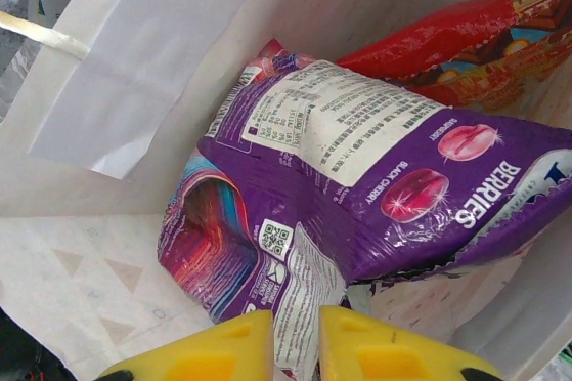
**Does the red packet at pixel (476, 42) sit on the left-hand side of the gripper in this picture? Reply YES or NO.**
NO

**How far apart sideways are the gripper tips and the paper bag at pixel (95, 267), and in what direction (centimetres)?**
Close to 7.0 cm to the left.

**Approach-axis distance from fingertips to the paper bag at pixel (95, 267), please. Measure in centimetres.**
About 4.4 cm.

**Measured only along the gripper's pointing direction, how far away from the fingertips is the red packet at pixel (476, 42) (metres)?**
That'd be 0.095 m.

